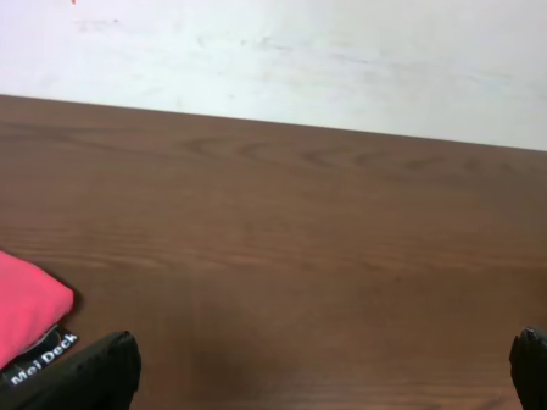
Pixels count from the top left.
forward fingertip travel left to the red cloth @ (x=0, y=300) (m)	0.198
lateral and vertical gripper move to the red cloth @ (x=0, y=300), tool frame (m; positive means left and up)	(+0.283, -0.148)
